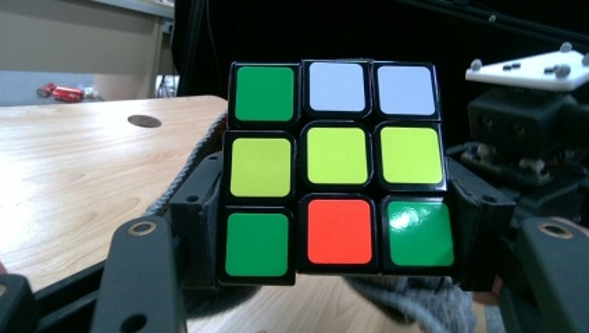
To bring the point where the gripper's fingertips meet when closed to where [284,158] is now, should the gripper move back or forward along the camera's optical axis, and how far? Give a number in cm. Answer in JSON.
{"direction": "back", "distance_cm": 2.6}

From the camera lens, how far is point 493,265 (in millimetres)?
75

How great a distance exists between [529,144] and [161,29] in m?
1.917

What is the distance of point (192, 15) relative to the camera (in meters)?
1.313

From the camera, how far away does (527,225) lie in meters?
0.067

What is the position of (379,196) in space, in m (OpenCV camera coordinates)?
(0.024, 0.008, 0.086)

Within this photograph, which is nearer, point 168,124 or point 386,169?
point 386,169

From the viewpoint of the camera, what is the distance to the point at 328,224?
3.25 inches

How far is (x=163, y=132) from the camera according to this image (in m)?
0.456

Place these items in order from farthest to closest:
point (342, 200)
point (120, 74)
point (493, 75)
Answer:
1. point (120, 74)
2. point (493, 75)
3. point (342, 200)

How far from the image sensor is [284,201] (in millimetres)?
85

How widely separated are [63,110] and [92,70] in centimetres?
140.6

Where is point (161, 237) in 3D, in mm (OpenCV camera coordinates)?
(-30, 16, 68)

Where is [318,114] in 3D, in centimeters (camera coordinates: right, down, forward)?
(0.7, -1.5, 8.9)

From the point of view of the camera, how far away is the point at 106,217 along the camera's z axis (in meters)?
0.271

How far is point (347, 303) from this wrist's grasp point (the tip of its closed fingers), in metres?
0.199

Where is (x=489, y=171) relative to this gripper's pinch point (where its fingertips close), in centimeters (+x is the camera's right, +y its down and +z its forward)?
(11.1, -0.5, 7.2)

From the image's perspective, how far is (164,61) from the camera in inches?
70.63

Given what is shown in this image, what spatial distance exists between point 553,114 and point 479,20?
1.039 m

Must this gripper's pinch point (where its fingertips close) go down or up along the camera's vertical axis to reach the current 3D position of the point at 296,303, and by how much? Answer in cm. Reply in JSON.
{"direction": "down", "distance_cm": 10.8}

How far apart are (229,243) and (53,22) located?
68.08 inches

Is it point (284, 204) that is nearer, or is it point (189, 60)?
point (284, 204)

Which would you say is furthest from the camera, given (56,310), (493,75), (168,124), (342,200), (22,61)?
(22,61)

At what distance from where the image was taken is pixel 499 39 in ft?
3.183

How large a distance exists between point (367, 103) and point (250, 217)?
0.048 meters

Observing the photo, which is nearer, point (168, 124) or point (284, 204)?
point (284, 204)
